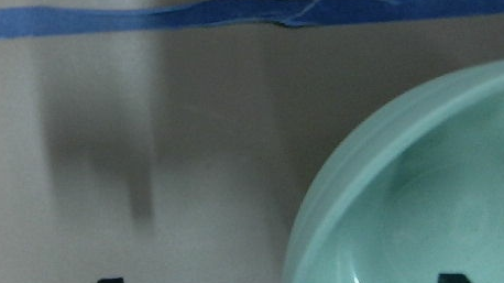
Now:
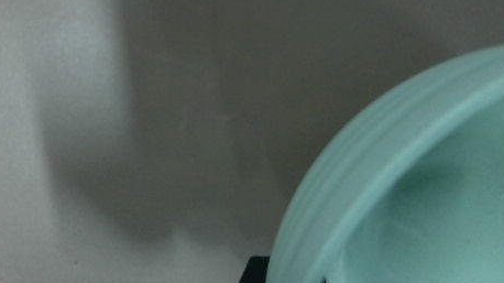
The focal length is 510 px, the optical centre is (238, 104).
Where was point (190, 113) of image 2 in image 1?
[213, 154]
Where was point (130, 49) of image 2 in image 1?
[163, 100]
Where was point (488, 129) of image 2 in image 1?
[470, 172]
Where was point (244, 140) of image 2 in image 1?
[259, 177]
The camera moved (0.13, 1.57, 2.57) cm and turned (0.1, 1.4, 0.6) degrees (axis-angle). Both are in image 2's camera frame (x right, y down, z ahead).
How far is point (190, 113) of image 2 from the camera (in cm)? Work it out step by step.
Same point in image 1: (213, 154)
Lens distortion: small
Corrected for the turn = (213, 154) rotated by (-0.1, -1.4, -0.6) degrees = (201, 155)
Disparity in y = 155 - 113 = 42 px
Pixels from centre = 155 - 104 = 51 px
Depth = (focal length × move down - pixels from centre × move ahead) / disparity = (510 × 1.57 - 51 × 2.57) / 42 = (800.7 - 131.07) / 42 = 669.63 / 42 = 15.9 cm
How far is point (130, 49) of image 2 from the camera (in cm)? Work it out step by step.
Same point in image 1: (163, 100)
Lens distortion: small
Corrected for the turn = (163, 100) rotated by (-0.1, -1.4, -0.6) degrees = (150, 102)
Disparity in y = 102 - 49 = 53 px
Pixels from centre = 102 - 104 = -2 px
Depth = (focal length × move down - pixels from centre × move ahead) / disparity = (510 × 1.57 - (-2) × 2.57) / 53 = (800.7 - (-5.14)) / 53 = 805.84 / 53 = 15.2 cm
